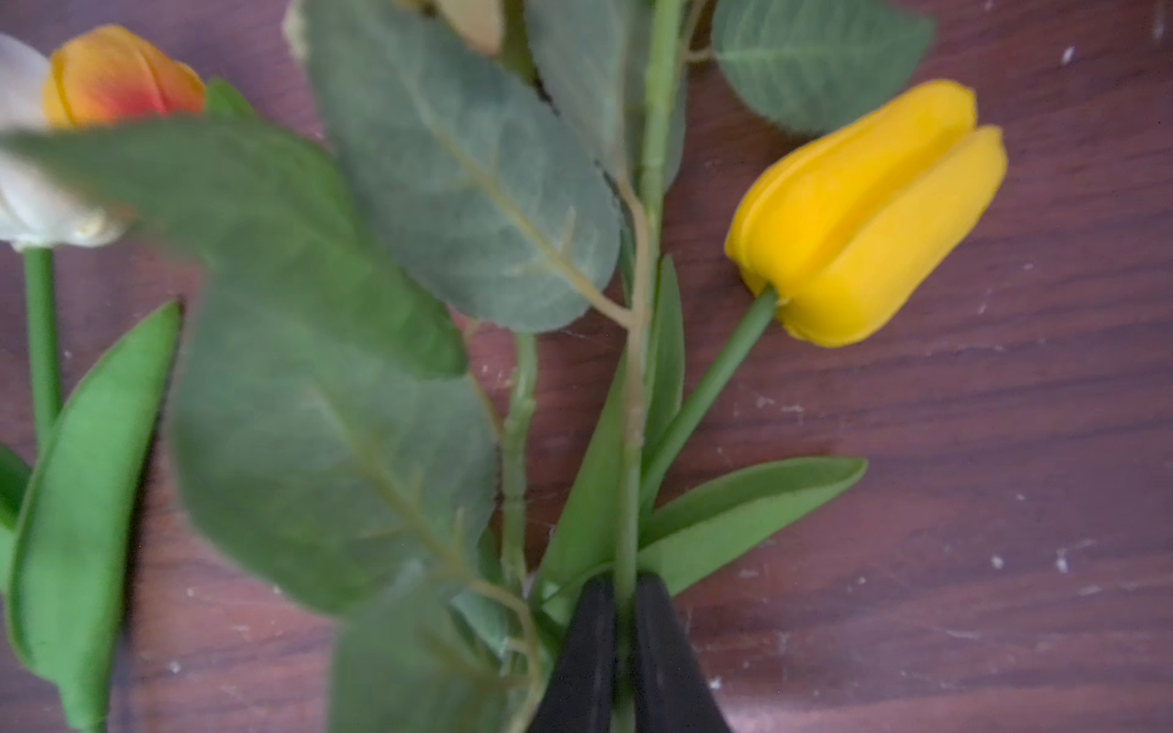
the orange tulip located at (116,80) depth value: 9.9 cm.
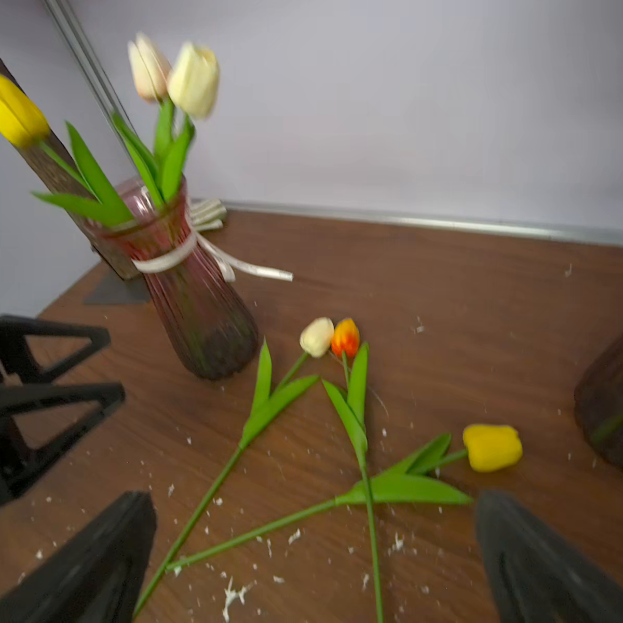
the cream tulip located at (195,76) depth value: 24.9 cm.
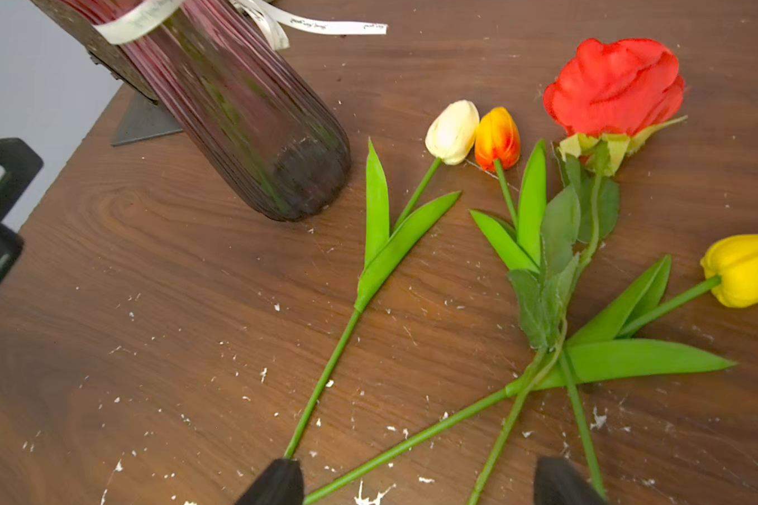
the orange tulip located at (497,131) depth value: 27.5 cm.
